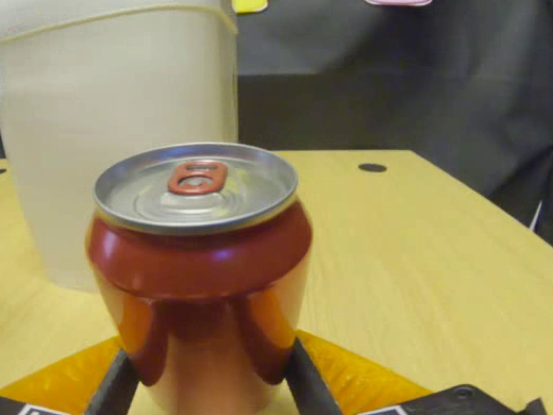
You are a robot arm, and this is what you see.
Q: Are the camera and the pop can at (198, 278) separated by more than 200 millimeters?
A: Nope.
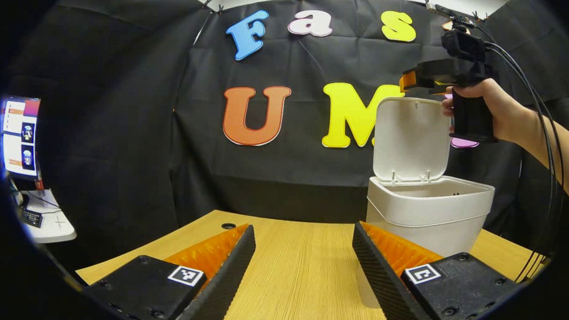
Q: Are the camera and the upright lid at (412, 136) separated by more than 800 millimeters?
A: Nope.
